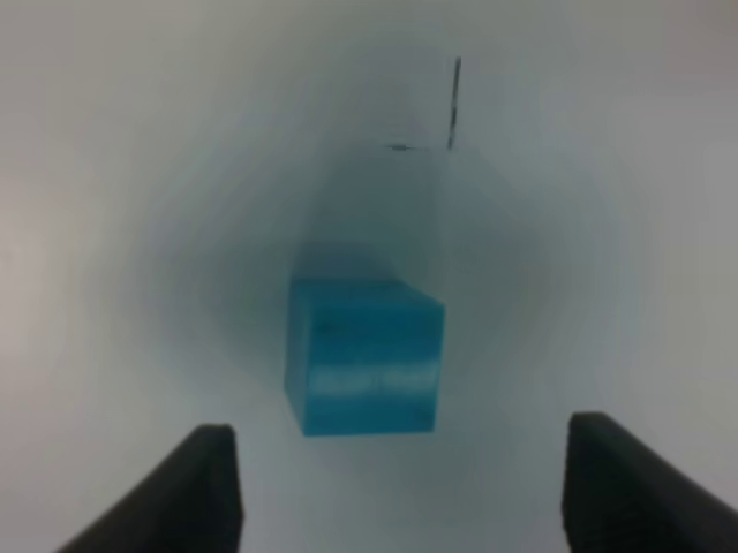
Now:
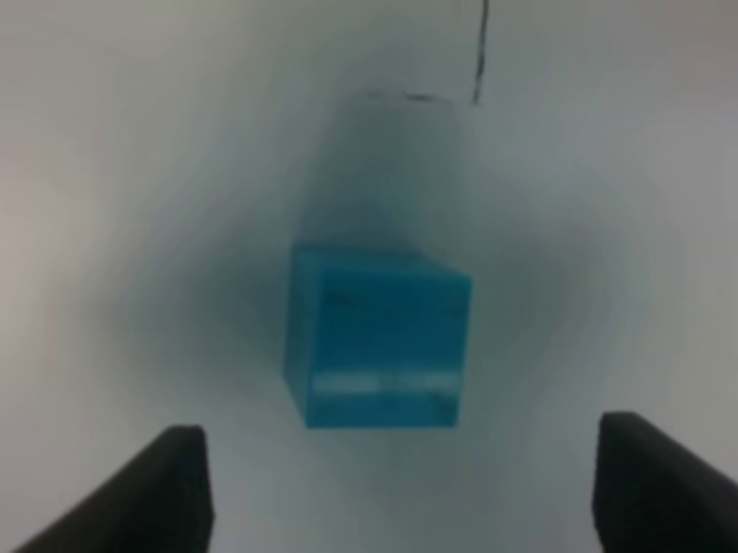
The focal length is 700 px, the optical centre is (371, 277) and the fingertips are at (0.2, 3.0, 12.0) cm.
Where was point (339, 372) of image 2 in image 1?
[330, 389]
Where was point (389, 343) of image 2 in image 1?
[373, 362]
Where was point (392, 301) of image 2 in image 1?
[375, 327]
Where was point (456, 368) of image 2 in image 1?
[432, 380]
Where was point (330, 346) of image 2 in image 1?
[322, 366]
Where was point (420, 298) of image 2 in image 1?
[399, 324]
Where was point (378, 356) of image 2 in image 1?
[364, 373]
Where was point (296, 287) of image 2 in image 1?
[294, 316]
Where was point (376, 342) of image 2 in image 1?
[361, 362]
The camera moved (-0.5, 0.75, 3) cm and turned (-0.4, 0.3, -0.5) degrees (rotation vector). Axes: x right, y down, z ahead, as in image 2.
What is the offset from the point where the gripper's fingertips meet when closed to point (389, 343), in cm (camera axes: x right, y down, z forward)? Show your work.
In image 1: (373, 362)
Lens distortion: small
With the camera's turn undone = (373, 362) rotated by (0.4, -0.3, 0.5) degrees = (369, 357)
Parallax in x = 369 - 389 = -20 px
Pixels from centre = 369 - 371 = -2 px
Depth = (focal length * move right - pixels from centre * move ahead) / parallax = (700 * (-0.5) - (-2) * 3) / (-20) = (-350 - (-6)) / (-20) = -344 / (-20) = 17.2 cm
Right of the camera = (x - centre x) * depth / focal length = (389 - 371) * 17.2 / 700 = 0.4 cm
Down from the camera = (y - centre y) * depth / focal length = (343 - 277) * 17.2 / 700 = 1.6 cm
Offset = (right, down, depth) - fingertips = (0.4, 1.6, 17.2) - (0.2, 3.0, 12.0) = (0.2, -1.4, 5.2) cm
Between the fingers? no
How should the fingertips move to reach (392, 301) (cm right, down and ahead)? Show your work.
In image 1: (375, 327)
Lens distortion: small
With the camera's turn undone = (375, 327) rotated by (0.4, -0.3, 0.5) degrees = (371, 322)
Parallax in x = 371 - 392 = -21 px
Pixels from centre = 371 - 371 = 0 px
Depth = (focal length * move right - pixels from centre * move ahead) / parallax = (700 * (-0.5) - 0 * 3) / (-21) = (-350 - 0) / (-21) = -350 / (-21) = 16.7 cm
Right of the camera = (x - centre x) * depth / focal length = (392 - 371) * 16.7 / 700 = 0.5 cm
Down from the camera = (y - centre y) * depth / focal length = (301 - 277) * 16.7 / 700 = 0.6 cm
Offset = (right, down, depth) - fingertips = (0.5, 0.6, 16.7) - (0.2, 3.0, 12.0) = (0.3, -2.4, 4.7) cm
Between the fingers? no
